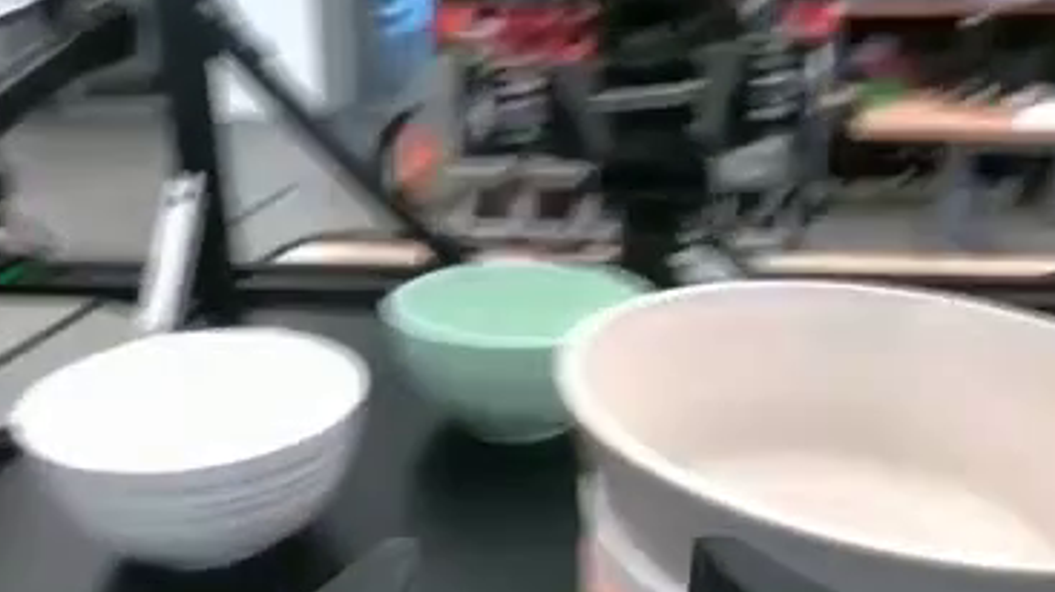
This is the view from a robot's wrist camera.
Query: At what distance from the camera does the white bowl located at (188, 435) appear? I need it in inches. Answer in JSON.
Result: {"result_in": 18.7}
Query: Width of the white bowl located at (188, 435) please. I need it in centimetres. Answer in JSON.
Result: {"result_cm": 13.6}
